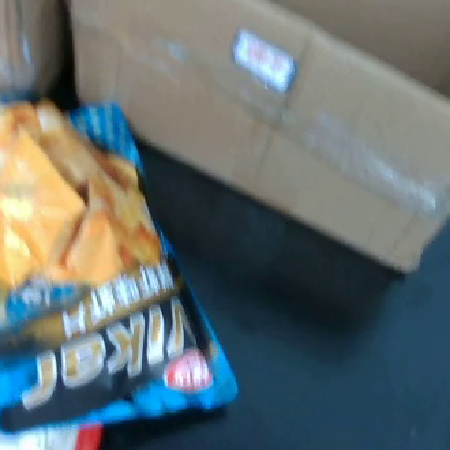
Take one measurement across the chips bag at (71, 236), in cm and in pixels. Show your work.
True size ≈ 21.9 cm
Edges: (36, 105), (121, 419)
Apparent size = √((121 - 36)² + (419 - 105)²) = 325 px
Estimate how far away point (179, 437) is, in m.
0.538
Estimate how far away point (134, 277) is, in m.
0.521
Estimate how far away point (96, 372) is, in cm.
49.0
